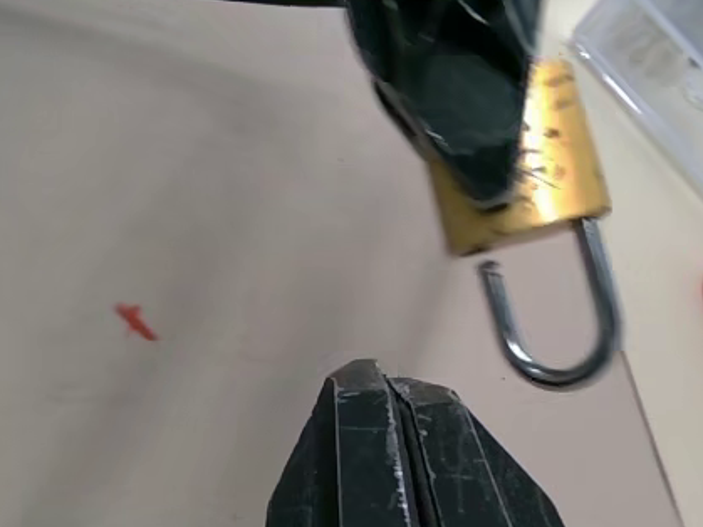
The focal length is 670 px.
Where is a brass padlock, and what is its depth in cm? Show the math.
Location: (562, 183)
Edge pixels: (453, 253), (609, 208)
Span in pixels = √((609 - 453)² + (253 - 208)²) = 162 px
Actual span ≈ 2.3 cm
Depth = focal length · actual span / span in pixels = 670 · 2.3 / 162 = 9.5 cm
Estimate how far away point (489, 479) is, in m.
0.069
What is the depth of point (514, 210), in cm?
9.4
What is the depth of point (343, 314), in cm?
23.9
